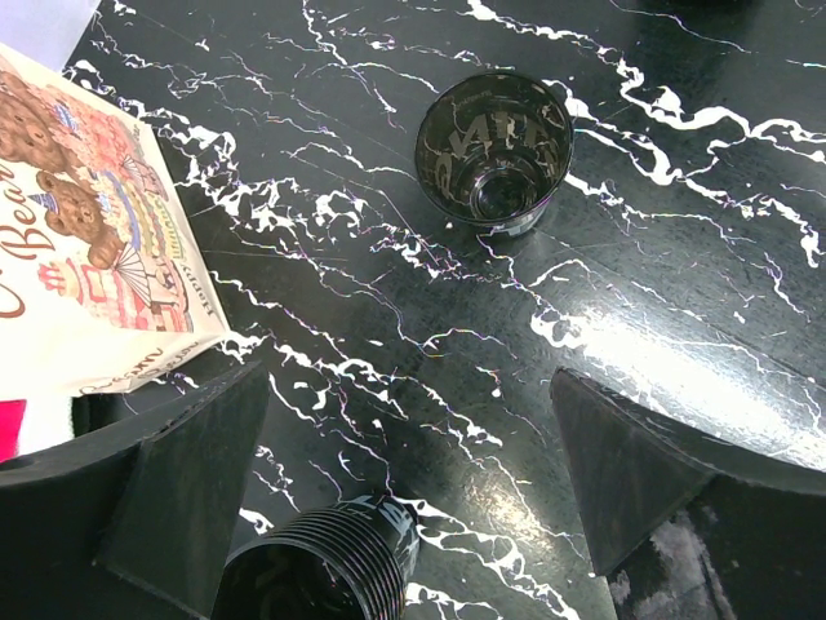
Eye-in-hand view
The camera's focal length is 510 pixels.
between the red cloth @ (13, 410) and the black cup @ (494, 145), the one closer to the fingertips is the black cup.
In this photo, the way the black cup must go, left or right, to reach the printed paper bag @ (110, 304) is left.
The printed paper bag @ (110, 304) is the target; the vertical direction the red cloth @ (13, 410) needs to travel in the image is up.
